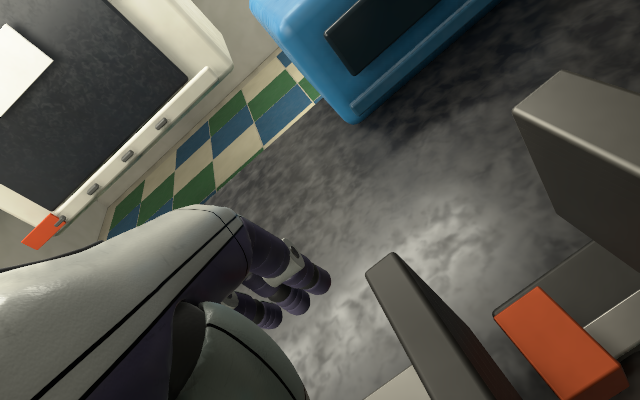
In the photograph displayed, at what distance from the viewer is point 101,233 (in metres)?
5.00

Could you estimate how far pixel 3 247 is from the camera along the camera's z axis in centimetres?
376.4

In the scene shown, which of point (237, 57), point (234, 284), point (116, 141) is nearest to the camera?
point (234, 284)

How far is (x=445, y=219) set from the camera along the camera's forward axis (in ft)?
2.25

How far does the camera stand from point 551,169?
1.024 feet

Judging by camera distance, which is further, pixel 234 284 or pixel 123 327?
pixel 234 284

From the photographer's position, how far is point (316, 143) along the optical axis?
1.13m

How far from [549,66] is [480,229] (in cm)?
37.7

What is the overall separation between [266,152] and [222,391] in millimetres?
1255

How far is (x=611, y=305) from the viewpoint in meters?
0.41

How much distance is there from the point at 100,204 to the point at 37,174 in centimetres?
357.0

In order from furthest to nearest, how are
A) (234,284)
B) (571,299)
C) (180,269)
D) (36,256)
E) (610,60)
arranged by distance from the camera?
(36,256) → (610,60) → (571,299) → (234,284) → (180,269)

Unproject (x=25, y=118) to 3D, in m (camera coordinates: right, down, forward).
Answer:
(-1.549, -0.429, 2.022)

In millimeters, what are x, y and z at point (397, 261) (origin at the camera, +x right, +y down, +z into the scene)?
(73, 58, 364)

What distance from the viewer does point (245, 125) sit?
4085 millimetres

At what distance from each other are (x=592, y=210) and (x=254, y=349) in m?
0.32

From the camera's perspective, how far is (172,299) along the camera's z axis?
77mm

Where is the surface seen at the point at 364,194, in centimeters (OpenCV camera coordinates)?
(10.0, -1.2, 86.2)

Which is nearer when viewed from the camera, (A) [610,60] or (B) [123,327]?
(B) [123,327]

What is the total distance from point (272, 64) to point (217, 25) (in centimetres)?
79.9

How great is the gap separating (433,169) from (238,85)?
478.2 centimetres

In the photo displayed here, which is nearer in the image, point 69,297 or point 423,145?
point 69,297

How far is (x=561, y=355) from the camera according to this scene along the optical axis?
36.1 centimetres
